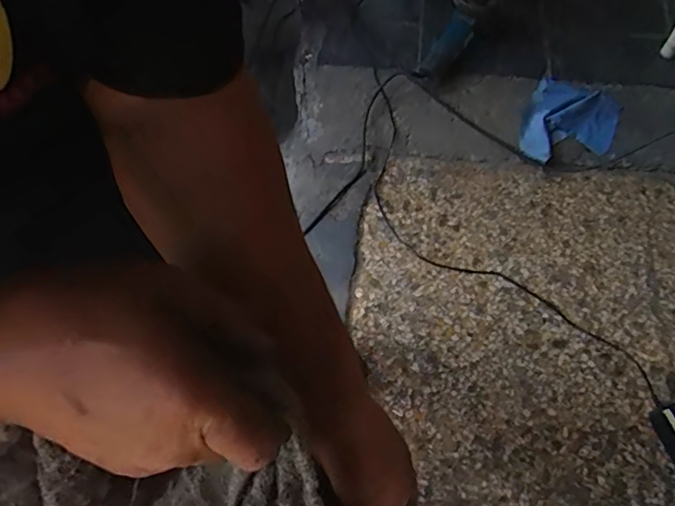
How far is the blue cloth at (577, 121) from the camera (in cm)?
123.6
